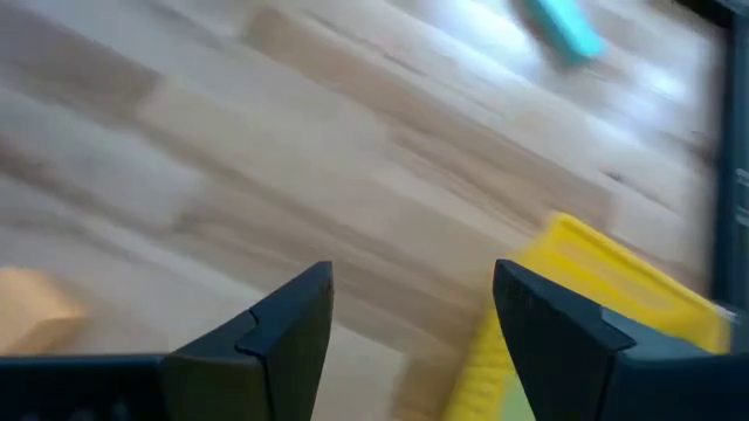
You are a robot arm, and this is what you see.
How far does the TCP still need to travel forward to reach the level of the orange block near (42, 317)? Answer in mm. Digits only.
31
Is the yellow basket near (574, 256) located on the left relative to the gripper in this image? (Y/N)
N
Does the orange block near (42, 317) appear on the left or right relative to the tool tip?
left
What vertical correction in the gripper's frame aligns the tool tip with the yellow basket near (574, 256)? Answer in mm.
41 down
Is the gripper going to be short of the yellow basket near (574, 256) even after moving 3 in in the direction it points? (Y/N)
Y
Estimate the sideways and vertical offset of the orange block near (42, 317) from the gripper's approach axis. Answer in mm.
147 left and 37 down
